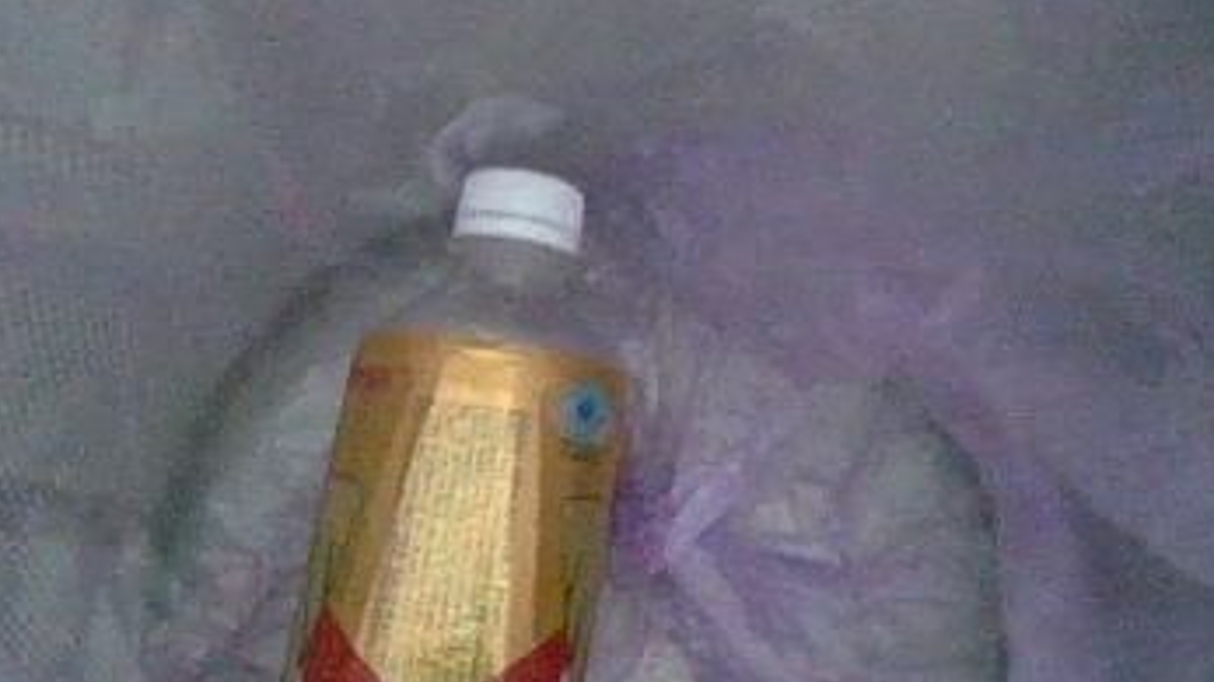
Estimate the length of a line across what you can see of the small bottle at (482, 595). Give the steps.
True span ≈ 6.2 cm
Edges: (308, 568), (591, 612)
Span in the image = sqrt((591 - 308)^2 + (612 - 568)^2) = 286 px
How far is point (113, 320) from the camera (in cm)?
27.4
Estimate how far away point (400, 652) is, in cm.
28.2
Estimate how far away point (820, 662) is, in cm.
33.0
